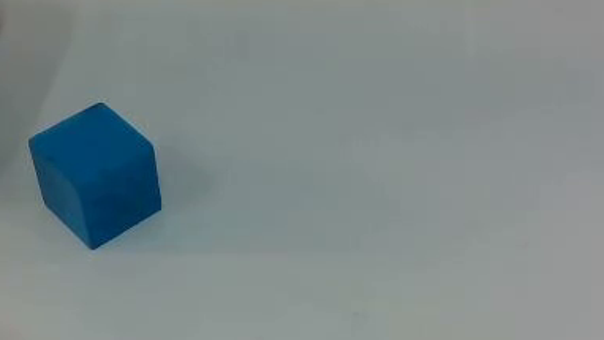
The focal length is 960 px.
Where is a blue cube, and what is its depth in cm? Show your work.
Location: (94, 162)
Edge pixels: (66, 119), (129, 227)
Size in pixels = √((129 − 66)² + (227 − 119)²) = 125 px
Actual size ≈ 6.7 cm
Distance = focal length × actual size / size in pixels = 960 × 6.7 / 125 = 51.5 cm
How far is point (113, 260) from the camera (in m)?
0.521
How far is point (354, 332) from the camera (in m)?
0.480
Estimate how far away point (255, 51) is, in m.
0.634
